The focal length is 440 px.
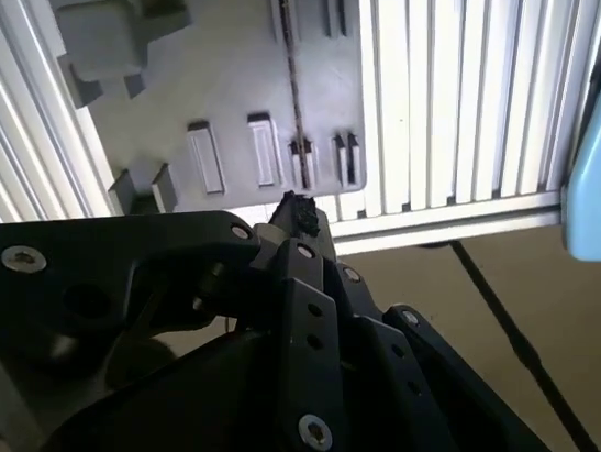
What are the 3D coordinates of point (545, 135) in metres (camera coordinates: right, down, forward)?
(0.203, -0.075, 0.365)

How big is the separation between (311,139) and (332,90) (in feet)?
0.13

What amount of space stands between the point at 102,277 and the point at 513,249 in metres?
1.44

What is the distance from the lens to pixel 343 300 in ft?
0.36

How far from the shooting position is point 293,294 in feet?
0.30

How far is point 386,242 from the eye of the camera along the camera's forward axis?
0.40m

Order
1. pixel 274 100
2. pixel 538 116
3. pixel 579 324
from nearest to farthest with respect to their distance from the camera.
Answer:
pixel 274 100 → pixel 538 116 → pixel 579 324

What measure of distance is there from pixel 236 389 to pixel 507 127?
1.159ft

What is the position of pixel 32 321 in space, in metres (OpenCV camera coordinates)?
(-0.039, 0.014, 0.061)

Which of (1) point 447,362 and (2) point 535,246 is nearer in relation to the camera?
(1) point 447,362

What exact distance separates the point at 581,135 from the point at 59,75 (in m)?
0.41

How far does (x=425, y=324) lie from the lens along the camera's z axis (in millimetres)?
115

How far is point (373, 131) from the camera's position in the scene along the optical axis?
0.35m

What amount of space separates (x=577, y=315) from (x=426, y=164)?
1395 millimetres

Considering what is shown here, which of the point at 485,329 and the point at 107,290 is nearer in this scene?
the point at 107,290

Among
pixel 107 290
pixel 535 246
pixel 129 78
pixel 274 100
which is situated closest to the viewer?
pixel 107 290

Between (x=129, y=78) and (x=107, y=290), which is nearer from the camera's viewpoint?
(x=107, y=290)

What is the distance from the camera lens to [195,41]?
306 millimetres

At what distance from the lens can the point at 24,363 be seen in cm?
6.1

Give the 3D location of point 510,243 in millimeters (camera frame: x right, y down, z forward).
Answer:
(636, 54, 1328)

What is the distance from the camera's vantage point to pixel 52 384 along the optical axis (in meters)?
0.06

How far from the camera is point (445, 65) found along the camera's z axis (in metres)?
0.33

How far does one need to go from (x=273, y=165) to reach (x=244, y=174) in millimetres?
26
